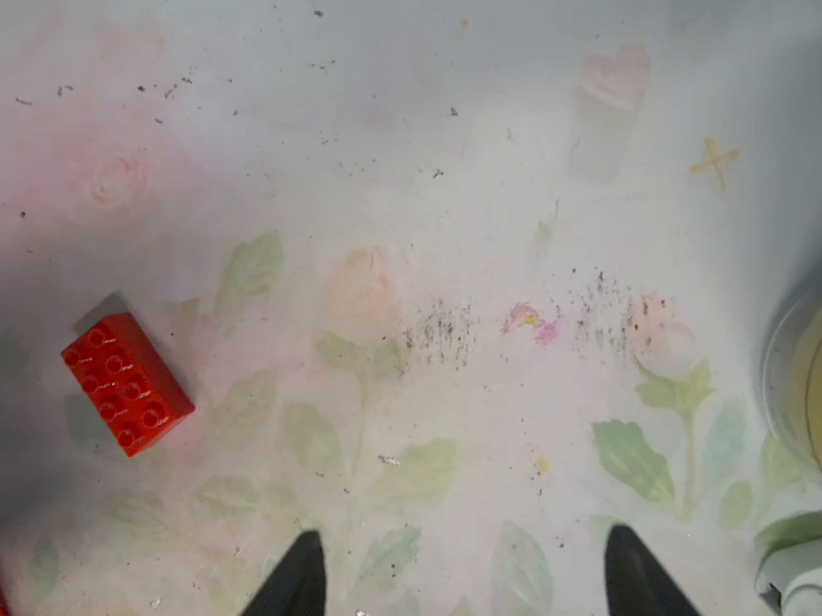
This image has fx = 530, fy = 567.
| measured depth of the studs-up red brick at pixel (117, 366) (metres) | 0.28 |
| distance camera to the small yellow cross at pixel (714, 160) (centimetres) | 28 |
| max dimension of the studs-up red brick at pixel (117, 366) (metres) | 0.06 |
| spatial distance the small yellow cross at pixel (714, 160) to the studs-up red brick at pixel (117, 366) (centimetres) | 33 |
